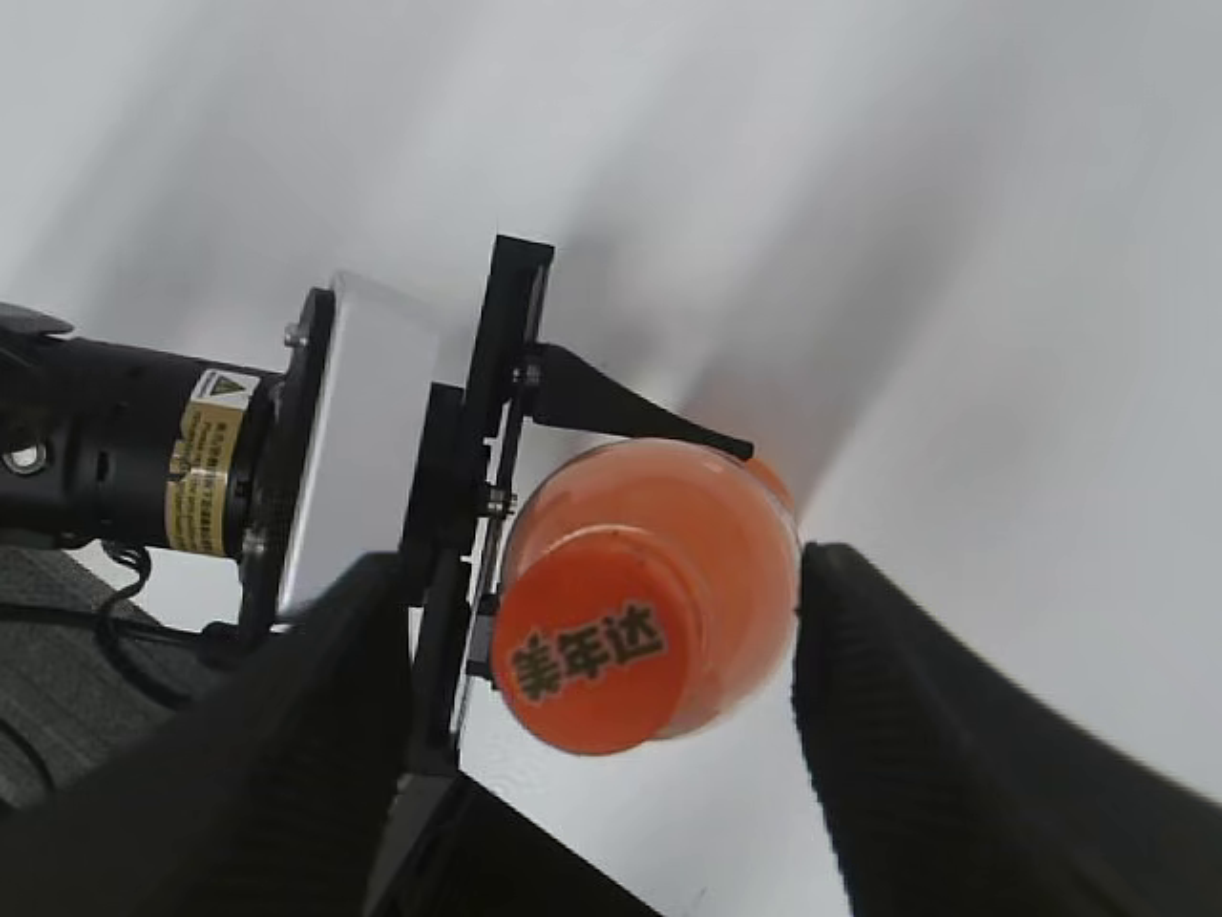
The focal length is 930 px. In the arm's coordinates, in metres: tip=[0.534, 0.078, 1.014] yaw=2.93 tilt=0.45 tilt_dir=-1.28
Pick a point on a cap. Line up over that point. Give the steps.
Cap: pixel (594, 642)
Where the gripper would land: (620, 603)
Gap right in the picture ~ -0.003 m
Gap up in the picture ~ -0.006 m
Picture right, in the arm's axes = (cos(yaw), sin(yaw)) = (cos(2.93), sin(2.93)) = (-0.978, 0.210)
Picture up, in the arm's axes = (-sin(yaw), cos(yaw)) = (-0.210, -0.978)
Move = gap right * picture right + gap up * picture up = -0.003 * (-0.978, 0.210) + (-0.006) * (-0.210, -0.978) = (0.004, 0.005) m
New position = tip + move = (0.534, 0.078) + (0.004, 0.005) = (0.538, 0.083) m
Distance to move = sqrt(0.004**2 + 0.005**2) = 0.006 m
Lined up before moving (within 0.02 m)? 0.006 < 0.02, so yes
